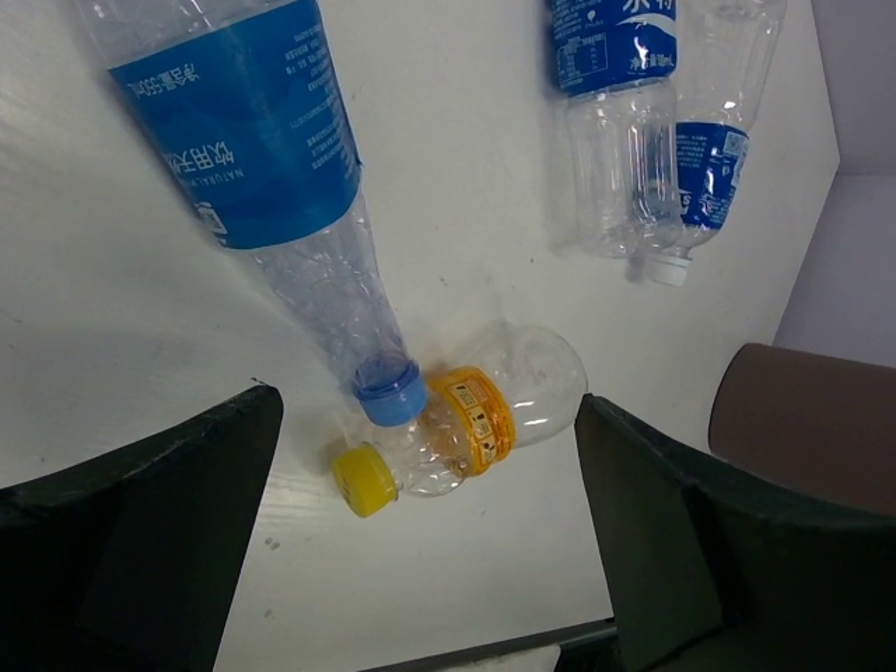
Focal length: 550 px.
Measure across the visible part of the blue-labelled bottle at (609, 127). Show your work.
Actual span: about 5.9 cm
Endpoints: (570, 129), (674, 125)
Apparent span = sqrt((674 - 570)^2 + (129 - 125)^2) = 104 px
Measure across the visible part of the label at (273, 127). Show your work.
Actual span: about 6.1 cm
Endpoints: (170, 167), (342, 102)
Apparent span = sqrt((342 - 170)^2 + (167 - 102)^2) = 184 px
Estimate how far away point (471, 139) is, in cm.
29.2
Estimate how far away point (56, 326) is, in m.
0.184
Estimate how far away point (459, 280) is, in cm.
31.3
